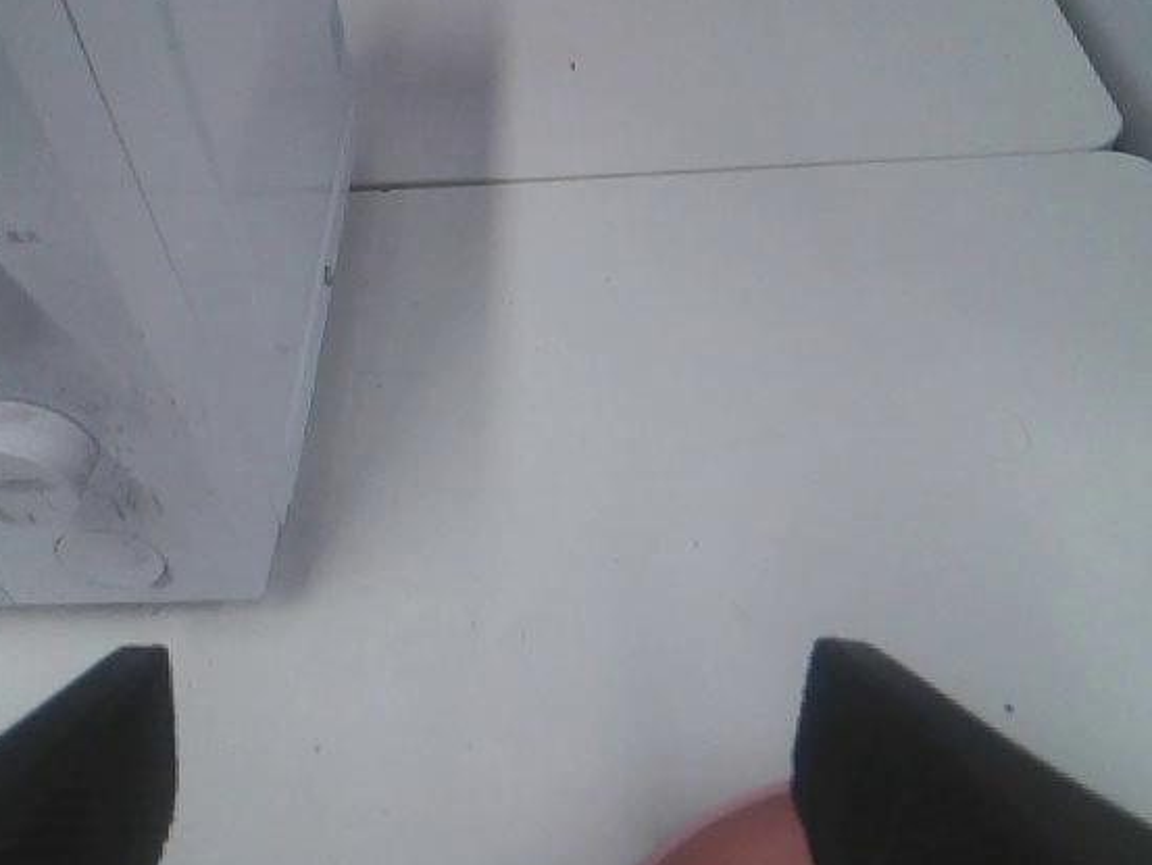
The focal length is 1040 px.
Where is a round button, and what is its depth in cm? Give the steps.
Position in the image: (111, 557)
Edges: (56, 554), (164, 564)
Span in pixels = √((164 - 56)² + (564 - 554)²) = 108 px
Physical span ≈ 3.5 cm
Distance from the camera = focal length × physical span / span in pixels = 1040 × 3.5 / 108 = 33.7 cm
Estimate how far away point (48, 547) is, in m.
0.348
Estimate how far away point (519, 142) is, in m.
0.558
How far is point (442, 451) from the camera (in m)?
0.433
